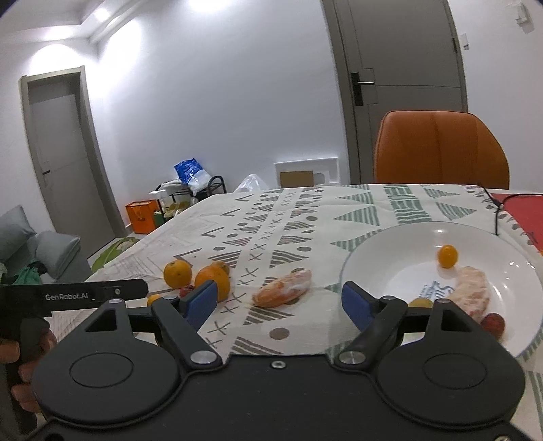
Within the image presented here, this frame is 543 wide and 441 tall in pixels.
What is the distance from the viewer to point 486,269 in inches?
7.97

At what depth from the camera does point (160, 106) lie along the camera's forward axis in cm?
189.8

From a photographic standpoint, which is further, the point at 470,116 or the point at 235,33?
the point at 235,33

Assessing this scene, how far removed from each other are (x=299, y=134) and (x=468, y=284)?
1.661m

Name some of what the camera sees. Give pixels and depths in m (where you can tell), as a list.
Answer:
- yellow-green fruit (421, 302)
- black cable (497, 210)
- orange chair (441, 149): 0.665 m
- white plate (373, 244): 0.263 m
- red mat (526, 210)
- red fruit (494, 322)

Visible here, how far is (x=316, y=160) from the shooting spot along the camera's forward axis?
172.4 cm

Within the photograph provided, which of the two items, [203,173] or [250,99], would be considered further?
[203,173]

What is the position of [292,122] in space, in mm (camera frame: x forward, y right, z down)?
(1677, 95, -709)

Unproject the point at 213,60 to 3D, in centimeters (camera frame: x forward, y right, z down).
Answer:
(160.0, -49.5, -124.8)

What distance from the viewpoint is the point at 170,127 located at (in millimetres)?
1967

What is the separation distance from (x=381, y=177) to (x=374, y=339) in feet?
2.209

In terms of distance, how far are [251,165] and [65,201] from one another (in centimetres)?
193.2

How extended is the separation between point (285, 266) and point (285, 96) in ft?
5.232

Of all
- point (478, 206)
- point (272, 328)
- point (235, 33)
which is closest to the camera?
point (272, 328)

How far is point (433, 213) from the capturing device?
0.354m

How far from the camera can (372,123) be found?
151.0cm

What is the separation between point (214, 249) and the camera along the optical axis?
37.1 cm

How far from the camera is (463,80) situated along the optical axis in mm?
1134
